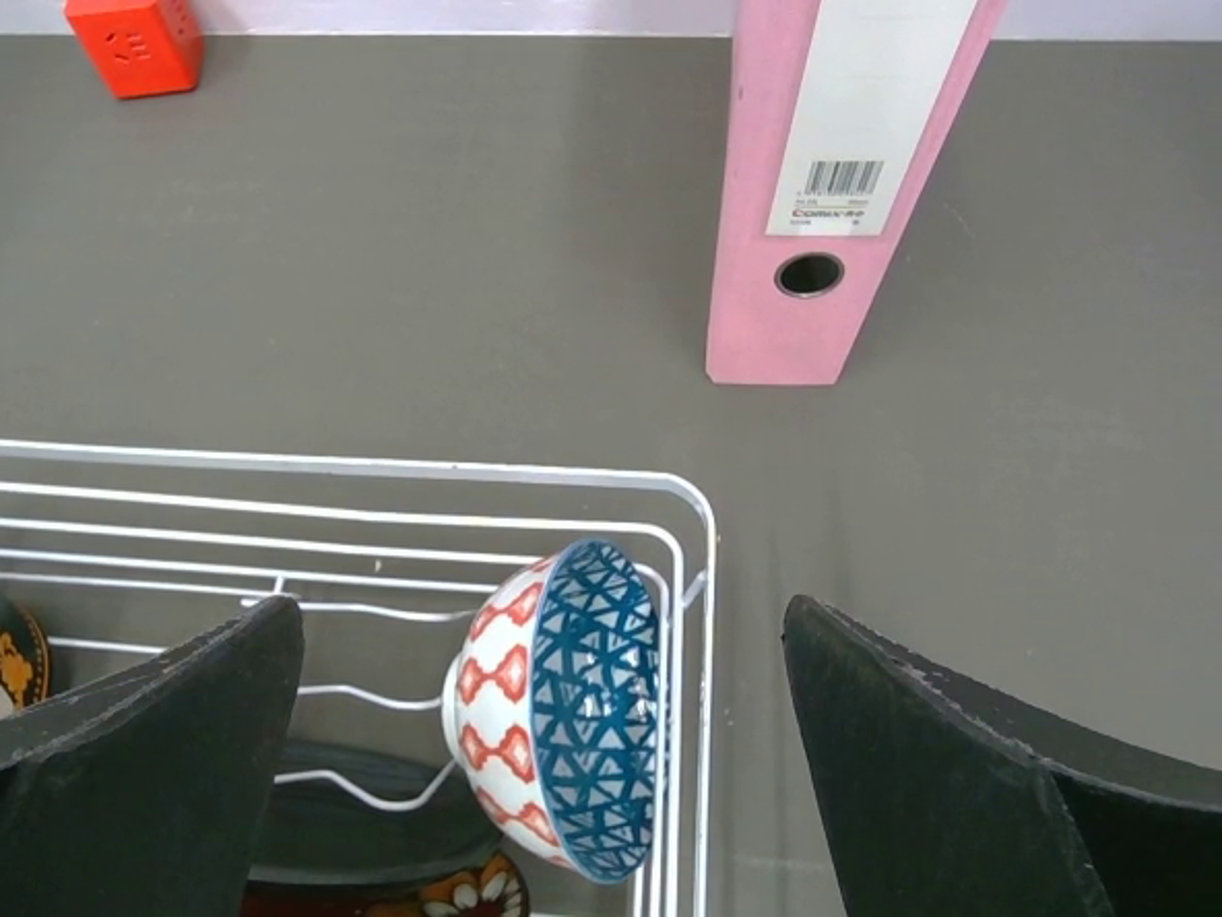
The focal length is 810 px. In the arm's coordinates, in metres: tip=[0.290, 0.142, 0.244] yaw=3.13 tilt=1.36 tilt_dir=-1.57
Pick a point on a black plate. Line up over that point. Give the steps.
Black plate: pixel (320, 841)
Going straight down, the gripper lands at: (578, 768)
Gap right in the picture ~ -0.077 m
Gap up in the picture ~ -0.028 m
Picture right, in the arm's axes = (cos(yaw), sin(yaw)) = (cos(3.13), sin(3.13)) = (-1.000, 0.012)
Picture up, in the arm's axes = (-sin(yaw), cos(yaw)) = (-0.012, -1.000)
Move = gap right * picture right + gap up * picture up = -0.077 * (-1.000, 0.012) + (-0.028) * (-0.012, -1.000) = (0.077, 0.027) m
Goal = tip + move = (0.290, 0.142) + (0.077, 0.027) = (0.367, 0.169) m
Distance to move = sqrt(0.077**2 + 0.027**2) = 0.082 m
Lined up before the move (within 0.02 m)? 0.082 >= 0.02, so no
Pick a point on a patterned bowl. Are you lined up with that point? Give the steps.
Patterned bowl: pixel (550, 692)
Going straight down, the gripper lands at: (578, 768)
Gap right in the picture ~ -0.009 m
Gap up in the picture ~ 0.026 m
Picture right, in the arm's axes = (cos(yaw), sin(yaw)) = (cos(3.13), sin(3.13)) = (-1.000, 0.012)
Picture up, in the arm's axes = (-sin(yaw), cos(yaw)) = (-0.012, -1.000)
Move = gap right * picture right + gap up * picture up = -0.009 * (-1.000, 0.012) + 0.026 * (-0.012, -1.000) = (0.009, -0.026) m
Goal = tip + move = (0.290, 0.142) + (0.009, -0.026) = (0.299, 0.116) m
Distance to move = sqrt(0.009**2 + (-0.026)**2) = 0.028 m
Lined up (within 0.02 m)? 0.028 >= 0.02, so no
